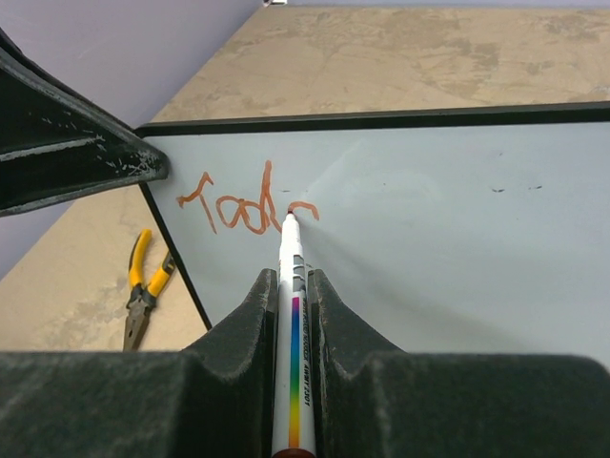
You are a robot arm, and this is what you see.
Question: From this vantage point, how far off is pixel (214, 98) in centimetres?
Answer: 61.3

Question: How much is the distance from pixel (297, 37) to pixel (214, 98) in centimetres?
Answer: 16.6

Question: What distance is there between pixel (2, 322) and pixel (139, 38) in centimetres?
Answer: 42.8

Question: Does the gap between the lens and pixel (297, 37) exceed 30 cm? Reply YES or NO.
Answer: YES

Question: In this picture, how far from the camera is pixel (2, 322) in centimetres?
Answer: 46.9

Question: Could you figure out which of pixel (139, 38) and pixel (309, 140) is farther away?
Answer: pixel (139, 38)

